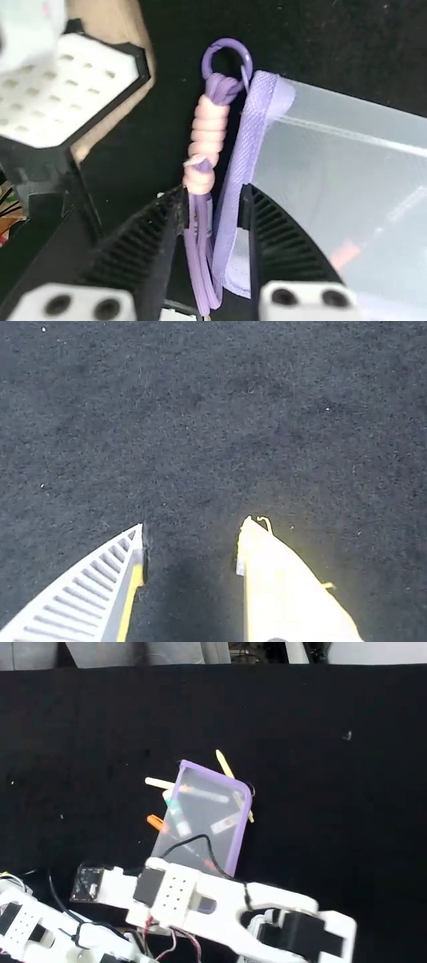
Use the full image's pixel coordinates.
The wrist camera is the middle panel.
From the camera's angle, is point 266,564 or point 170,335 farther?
point 170,335

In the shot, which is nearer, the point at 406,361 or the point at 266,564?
the point at 266,564

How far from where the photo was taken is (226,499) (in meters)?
0.153

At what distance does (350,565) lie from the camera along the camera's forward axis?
0.151 meters

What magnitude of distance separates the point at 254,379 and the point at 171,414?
4.0 cm

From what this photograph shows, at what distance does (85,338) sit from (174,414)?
55 mm

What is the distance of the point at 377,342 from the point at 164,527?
0.129m

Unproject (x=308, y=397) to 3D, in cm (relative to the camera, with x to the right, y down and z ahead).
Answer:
(4.2, -3.7, 16.8)

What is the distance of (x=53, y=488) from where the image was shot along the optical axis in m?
0.148

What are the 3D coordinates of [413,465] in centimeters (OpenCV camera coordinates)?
(8.3, -0.7, 16.4)

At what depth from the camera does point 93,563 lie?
4.11 inches

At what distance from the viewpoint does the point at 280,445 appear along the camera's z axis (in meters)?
0.161

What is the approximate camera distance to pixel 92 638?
0.079 meters

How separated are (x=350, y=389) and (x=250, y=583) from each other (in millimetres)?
110

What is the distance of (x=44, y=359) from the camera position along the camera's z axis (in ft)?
0.529

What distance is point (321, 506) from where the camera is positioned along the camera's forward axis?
0.512ft
